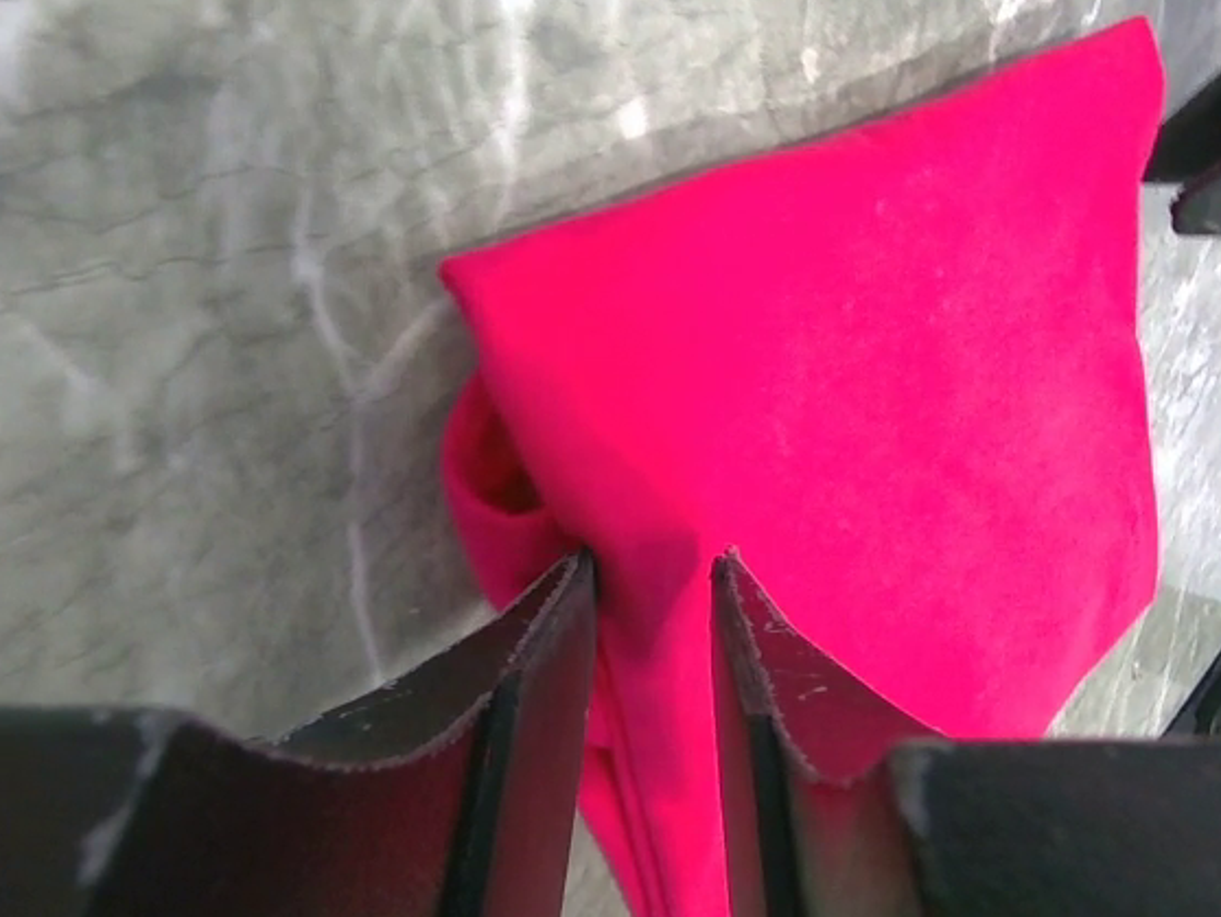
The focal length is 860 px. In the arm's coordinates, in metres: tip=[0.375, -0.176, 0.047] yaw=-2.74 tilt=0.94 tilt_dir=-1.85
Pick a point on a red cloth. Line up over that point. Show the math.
Red cloth: pixel (843, 357)
Where the gripper would land: (607, 555)
Error right in the image ≈ 0.068 m
Error up in the image ≈ 0.034 m
Image right, in the arm's axes = (cos(yaw), sin(yaw)) = (cos(-2.74), sin(-2.74)) = (-0.920, -0.391)
Image up, in the arm's axes = (-sin(yaw), cos(yaw)) = (0.391, -0.920)
Move = error right × image right + error up × image up = 0.068 × (-0.920, -0.391) + 0.034 × (0.391, -0.920) = (-0.049, -0.058) m
New position = tip + move = (0.375, -0.176) + (-0.049, -0.058) = (0.326, -0.234) m
Length of the move = √((-0.049)² + (-0.058)²) = 0.076 m
Lined up to begin with (within 0.02 m)? 0.076 ≥ 0.02, so no
